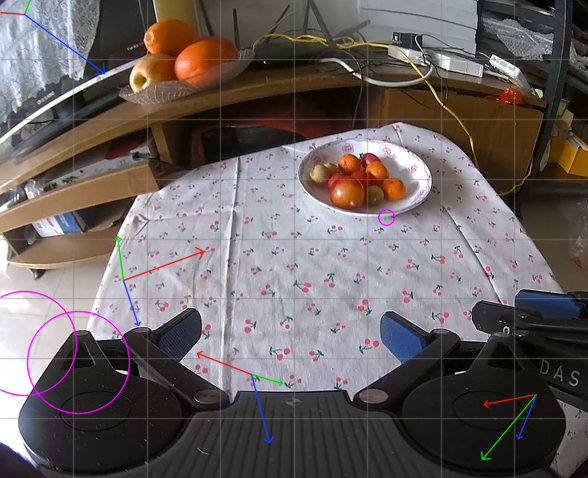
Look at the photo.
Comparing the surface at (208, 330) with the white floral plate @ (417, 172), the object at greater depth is the white floral plate @ (417, 172).
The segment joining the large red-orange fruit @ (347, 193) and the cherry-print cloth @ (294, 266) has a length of four inches.
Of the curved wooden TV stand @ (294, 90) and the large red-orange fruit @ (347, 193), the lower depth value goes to the large red-orange fruit.
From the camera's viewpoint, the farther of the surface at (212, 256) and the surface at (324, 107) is the surface at (324, 107).
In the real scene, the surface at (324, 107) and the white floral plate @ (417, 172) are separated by twelve inches, point to point.
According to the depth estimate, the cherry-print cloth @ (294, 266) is twelve inches from the camera.
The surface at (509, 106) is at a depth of sixteen inches.
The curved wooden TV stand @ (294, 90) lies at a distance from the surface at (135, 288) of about fifteen inches.
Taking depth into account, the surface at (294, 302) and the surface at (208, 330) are four inches apart.
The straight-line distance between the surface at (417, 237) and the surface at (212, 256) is ten inches.
